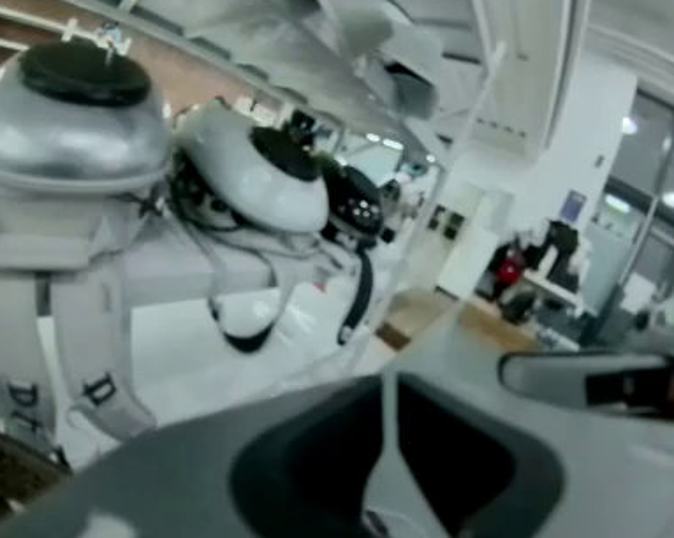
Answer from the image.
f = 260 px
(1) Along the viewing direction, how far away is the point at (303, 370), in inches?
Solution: Maybe 31.0 inches.
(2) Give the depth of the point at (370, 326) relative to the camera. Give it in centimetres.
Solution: 112.9 centimetres, roughly.
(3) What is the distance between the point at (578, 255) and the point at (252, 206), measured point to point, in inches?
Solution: It comes to 154.4 inches.
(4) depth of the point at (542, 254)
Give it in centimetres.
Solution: Its depth is about 284.9 centimetres.
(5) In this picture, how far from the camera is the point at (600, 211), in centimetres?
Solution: I'd estimate 261.5 centimetres.
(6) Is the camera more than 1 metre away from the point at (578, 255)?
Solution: yes
